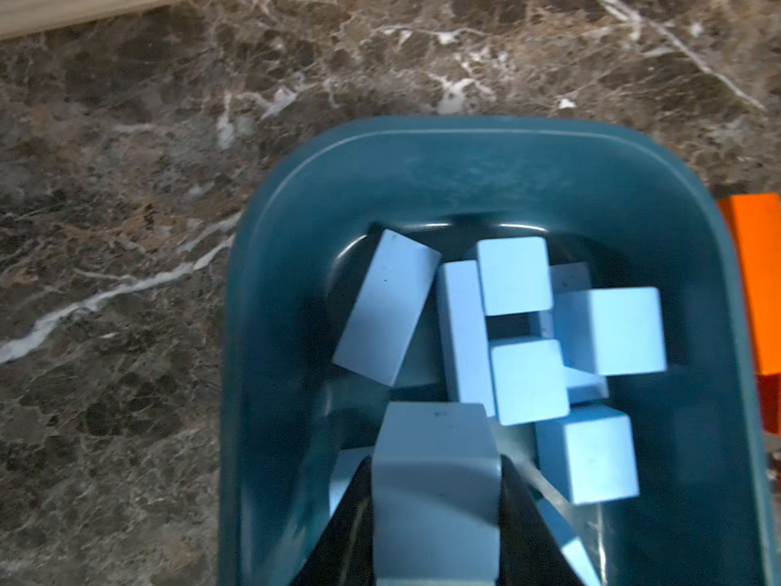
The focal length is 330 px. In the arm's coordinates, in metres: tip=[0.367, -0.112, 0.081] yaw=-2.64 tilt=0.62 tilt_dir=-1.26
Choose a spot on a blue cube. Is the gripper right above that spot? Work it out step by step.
Blue cube: at (434, 460)
Where the gripper would land: (428, 469)
Offset right in the picture ≈ -0.002 m
Offset up in the picture ≈ 0.009 m
Picture right, in the arm's axes = (cos(yaw), sin(yaw)) = (cos(-2.64), sin(-2.64)) = (-0.877, -0.481)
Picture up, in the arm's axes = (-sin(yaw), cos(yaw)) = (0.481, -0.877)
Move = offset right × picture right + offset up × picture up = -0.002 × (-0.877, -0.481) + 0.009 × (0.481, -0.877) = (0.006, -0.007) m
Target = tip + move = (0.367, -0.112) + (0.006, -0.007) = (0.373, -0.119) m
Length of the move = √(0.006² + (-0.007)²) = 0.009 m
Lined up (within 0.02 m)? 0.009 < 0.02, so yes
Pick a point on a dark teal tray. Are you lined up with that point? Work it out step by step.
Dark teal tray: at (454, 181)
Where the gripper would land: (428, 469)
Offset right in the picture ≈ 0.014 m
Offset up in the picture ≈ 0.095 m
Picture right, in the arm's axes = (cos(yaw), sin(yaw)) = (cos(-2.64), sin(-2.64)) = (-0.877, -0.481)
Picture up, in the arm's axes = (-sin(yaw), cos(yaw)) = (0.481, -0.877)
Move = offset right × picture right + offset up × picture up = 0.014 × (-0.877, -0.481) + 0.095 × (0.481, -0.877) = (0.033, -0.090) m
Target = tip + move = (0.367, -0.112) + (0.033, -0.090) = (0.400, -0.202) m
Length of the move = √(0.033² + (-0.090)²) = 0.096 m
Lined up (within 0.02 m)? 0.096 ≥ 0.02, so no
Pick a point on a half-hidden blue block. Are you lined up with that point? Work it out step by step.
Half-hidden blue block: at (402, 271)
Where the gripper would land: (428, 469)
Offset right in the picture ≈ -0.006 m
Offset up in the picture ≈ 0.062 m
Picture right, in the arm's axes = (cos(yaw), sin(yaw)) = (cos(-2.64), sin(-2.64)) = (-0.877, -0.481)
Picture up, in the arm's axes = (-sin(yaw), cos(yaw)) = (0.481, -0.877)
Move = offset right × picture right + offset up × picture up = -0.006 × (-0.877, -0.481) + 0.062 × (0.481, -0.877) = (0.035, -0.051) m
Target = tip + move = (0.367, -0.112) + (0.035, -0.051) = (0.402, -0.163) m
Length of the move = √(0.035² + (-0.051)²) = 0.062 m
Lined up (within 0.02 m)? 0.062 ≥ 0.02, so no
